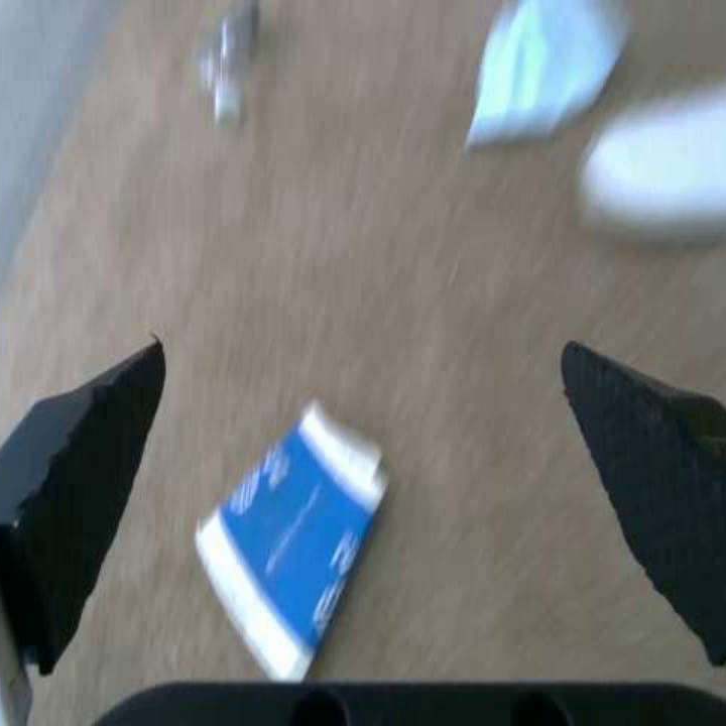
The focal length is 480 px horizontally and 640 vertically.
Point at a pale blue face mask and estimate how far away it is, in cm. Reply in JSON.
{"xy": [552, 53], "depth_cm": 37.2}
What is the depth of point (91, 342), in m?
0.59
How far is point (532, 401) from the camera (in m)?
0.32
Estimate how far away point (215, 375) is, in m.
0.47
